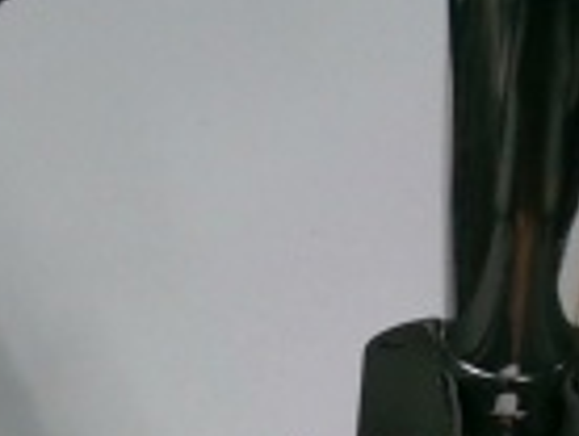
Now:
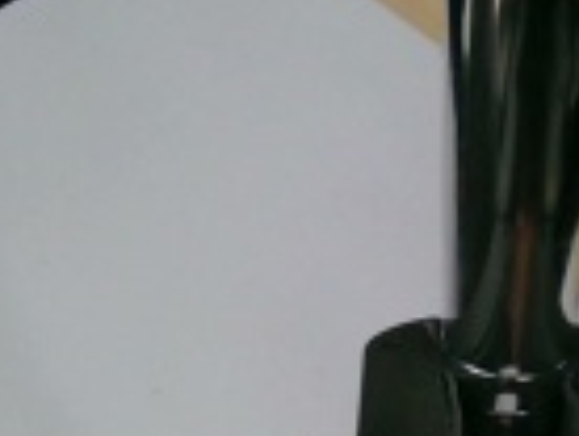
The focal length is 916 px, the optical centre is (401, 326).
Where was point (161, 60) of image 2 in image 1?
out of view
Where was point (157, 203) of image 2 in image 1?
[311, 75]
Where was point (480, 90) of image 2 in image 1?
on the gripper
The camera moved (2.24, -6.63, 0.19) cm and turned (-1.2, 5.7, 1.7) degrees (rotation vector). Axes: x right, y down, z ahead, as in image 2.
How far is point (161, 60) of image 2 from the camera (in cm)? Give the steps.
In image 1: out of view, so can't triangulate
Estimated depth ≈ 44.9 cm
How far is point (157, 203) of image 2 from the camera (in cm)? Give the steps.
In image 1: (311, 75)
Lens distortion: small
Without the rotation = (311, 75) rotated by (1.2, -5.7, -1.7) degrees = (209, 54)
Shift in y = 54 − 203 = -149 px
Pixels from centre = 54 − 326 = -272 px
Depth = (focal length × move down − pixels from centre × move ahead) / shift = (916 × (-6.63) − (-272) × 0.19) / (-149) = (-6073.08 − (-51.68)) / (-149) = -6021.4 / (-149) = 40.4 cm
